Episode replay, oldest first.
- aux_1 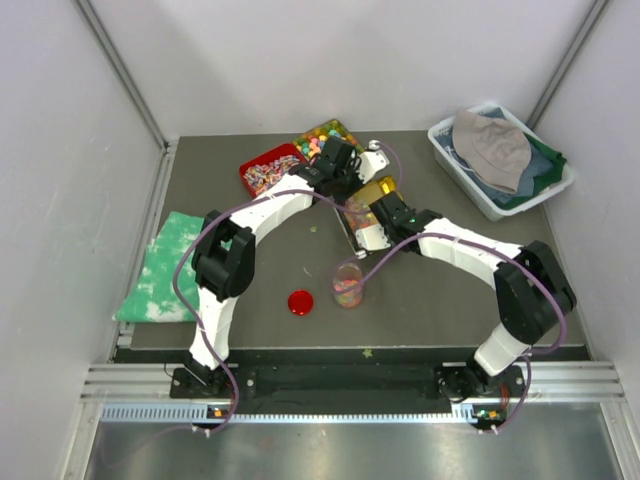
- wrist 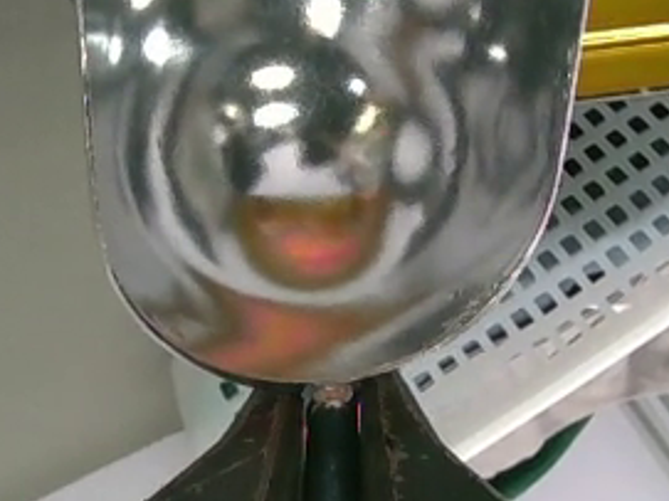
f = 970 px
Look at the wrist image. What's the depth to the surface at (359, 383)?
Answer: 12.4 cm.
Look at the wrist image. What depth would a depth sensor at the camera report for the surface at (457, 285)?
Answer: 11.8 cm.
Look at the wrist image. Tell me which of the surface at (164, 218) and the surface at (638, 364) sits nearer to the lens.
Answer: The surface at (164, 218).
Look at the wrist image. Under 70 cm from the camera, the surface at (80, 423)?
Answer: Yes.
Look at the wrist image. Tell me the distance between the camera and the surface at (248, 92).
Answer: 10.4 cm.
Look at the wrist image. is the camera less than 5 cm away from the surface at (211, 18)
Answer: No.
